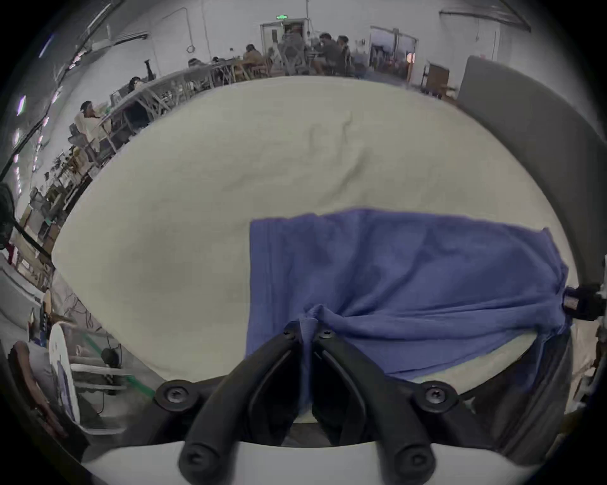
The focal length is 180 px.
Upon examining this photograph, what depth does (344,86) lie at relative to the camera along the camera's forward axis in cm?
66.4
